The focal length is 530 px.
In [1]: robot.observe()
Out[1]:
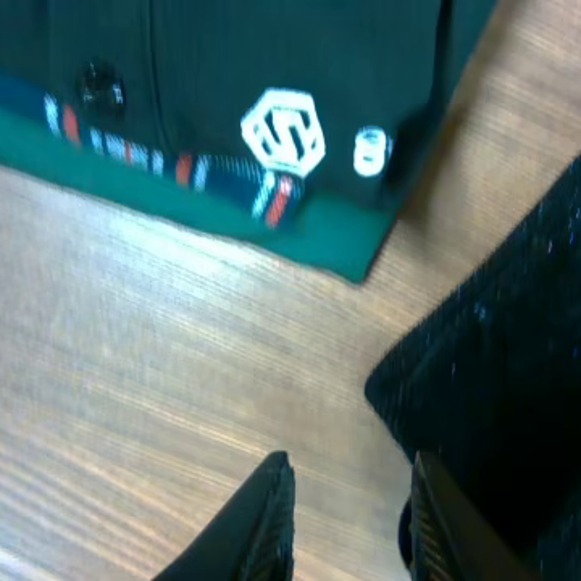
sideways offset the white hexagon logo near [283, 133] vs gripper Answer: Left: 0.019 m
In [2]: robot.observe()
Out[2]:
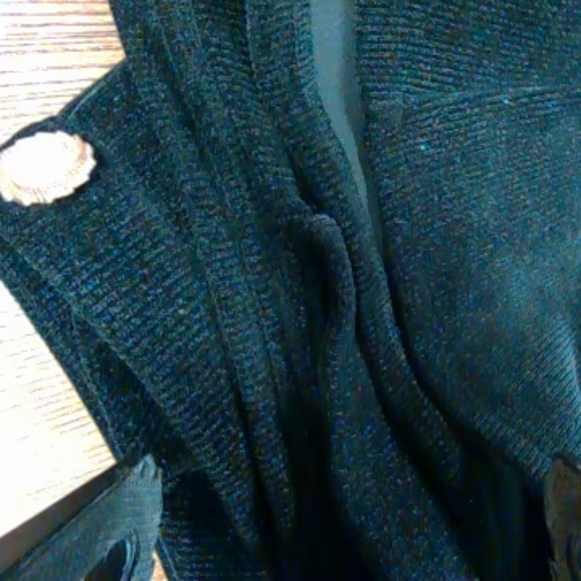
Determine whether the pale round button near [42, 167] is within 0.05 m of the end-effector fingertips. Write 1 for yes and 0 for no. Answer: 0
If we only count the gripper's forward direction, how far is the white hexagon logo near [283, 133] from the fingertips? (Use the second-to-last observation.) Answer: 0.072 m
